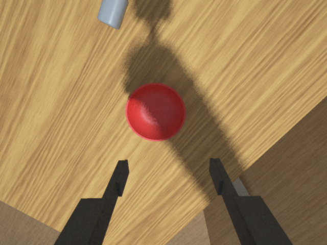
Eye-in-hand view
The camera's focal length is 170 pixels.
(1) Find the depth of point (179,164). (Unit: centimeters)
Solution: 34.7
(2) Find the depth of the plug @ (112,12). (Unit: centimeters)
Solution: 23.8
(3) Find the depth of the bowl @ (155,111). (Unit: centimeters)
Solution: 30.9
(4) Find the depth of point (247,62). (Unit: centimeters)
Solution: 27.9
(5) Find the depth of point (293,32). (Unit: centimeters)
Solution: 26.2
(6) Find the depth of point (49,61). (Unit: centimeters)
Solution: 29.3
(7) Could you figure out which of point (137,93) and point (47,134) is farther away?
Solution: point (47,134)
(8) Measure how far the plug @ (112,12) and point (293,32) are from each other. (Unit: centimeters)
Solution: 27.2
